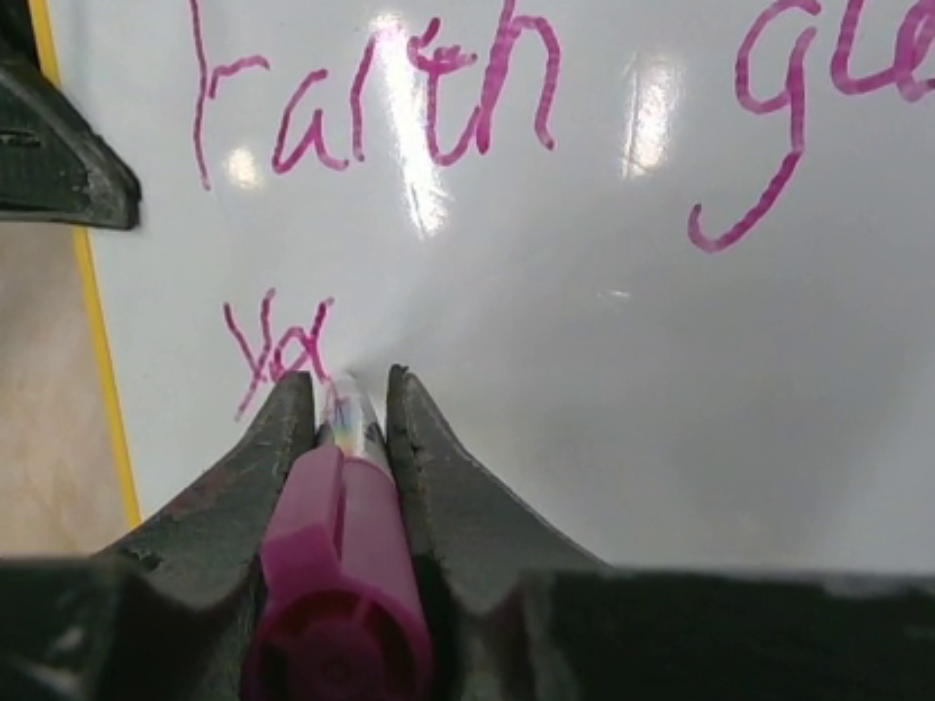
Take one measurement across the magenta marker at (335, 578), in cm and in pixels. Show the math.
Actual size ≈ 1.3 cm
Edges: (265, 568), (416, 590)
Size in pixels = √((416 − 265)² + (590 − 568)²) = 153 px
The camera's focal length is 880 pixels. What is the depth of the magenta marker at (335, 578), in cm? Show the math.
Distance = focal length × actual size / size in pixels = 880 × 1.3 / 153 = 7.5 cm
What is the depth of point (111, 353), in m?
0.27
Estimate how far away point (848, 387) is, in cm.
15.6
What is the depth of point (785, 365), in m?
0.16
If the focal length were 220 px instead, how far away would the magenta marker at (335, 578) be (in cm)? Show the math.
Distance = focal length × actual size / size in pixels = 220 × 1.3 / 153 = 1.9 cm
